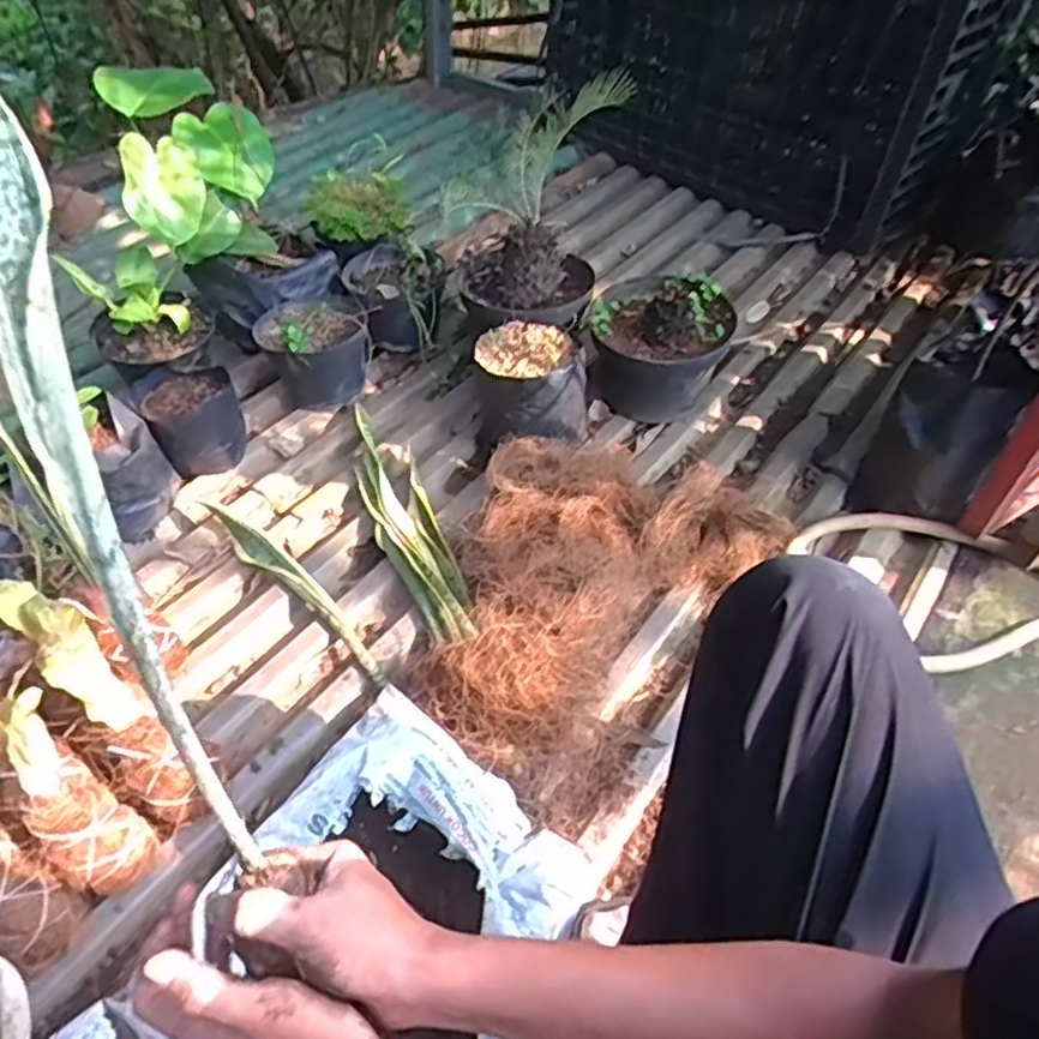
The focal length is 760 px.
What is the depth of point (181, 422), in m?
1.052
